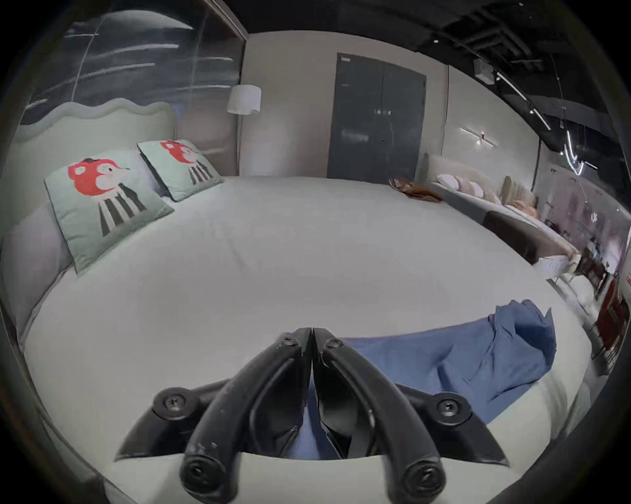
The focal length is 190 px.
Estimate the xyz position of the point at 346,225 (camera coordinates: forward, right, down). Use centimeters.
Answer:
(50.1, 8.3, -7.0)

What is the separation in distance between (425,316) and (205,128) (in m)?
2.297

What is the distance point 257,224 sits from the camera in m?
0.475

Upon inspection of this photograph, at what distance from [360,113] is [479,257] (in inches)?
105.10

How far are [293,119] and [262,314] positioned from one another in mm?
2765

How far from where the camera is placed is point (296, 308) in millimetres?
247

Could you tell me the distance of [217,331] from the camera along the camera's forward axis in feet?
0.659

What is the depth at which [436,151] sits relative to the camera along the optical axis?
2.384 metres

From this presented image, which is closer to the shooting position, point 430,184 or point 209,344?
point 209,344

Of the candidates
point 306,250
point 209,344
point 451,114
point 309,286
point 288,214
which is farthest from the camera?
point 451,114

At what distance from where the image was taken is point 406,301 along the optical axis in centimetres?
26.9

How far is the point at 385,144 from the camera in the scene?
239.9 centimetres

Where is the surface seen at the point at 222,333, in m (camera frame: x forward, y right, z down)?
(0.200, -0.116, 0.102)

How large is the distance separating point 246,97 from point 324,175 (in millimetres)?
1542

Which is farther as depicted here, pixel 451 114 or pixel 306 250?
pixel 451 114

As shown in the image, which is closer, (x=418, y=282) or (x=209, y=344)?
(x=209, y=344)

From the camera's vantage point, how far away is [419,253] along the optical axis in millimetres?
403

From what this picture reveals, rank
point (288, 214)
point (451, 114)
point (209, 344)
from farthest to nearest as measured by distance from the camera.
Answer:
point (451, 114)
point (288, 214)
point (209, 344)

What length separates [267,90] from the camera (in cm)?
193.9

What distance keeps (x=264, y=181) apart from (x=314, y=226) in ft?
2.222

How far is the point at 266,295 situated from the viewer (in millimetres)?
264

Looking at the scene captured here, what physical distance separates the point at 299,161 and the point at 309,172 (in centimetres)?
21.1

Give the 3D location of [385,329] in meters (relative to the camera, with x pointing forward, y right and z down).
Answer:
(0.221, 0.091, 0.103)
